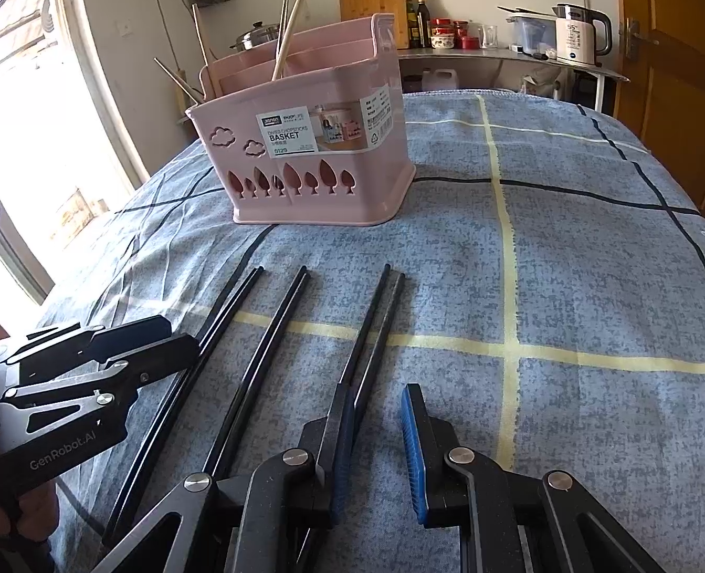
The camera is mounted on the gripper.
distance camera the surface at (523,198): 8.1 in.
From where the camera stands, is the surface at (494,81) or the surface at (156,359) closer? The surface at (156,359).
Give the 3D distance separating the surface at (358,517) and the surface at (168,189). 17.6 in.
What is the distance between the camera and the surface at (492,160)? 9.9 in.
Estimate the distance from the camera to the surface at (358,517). 3.8 in.
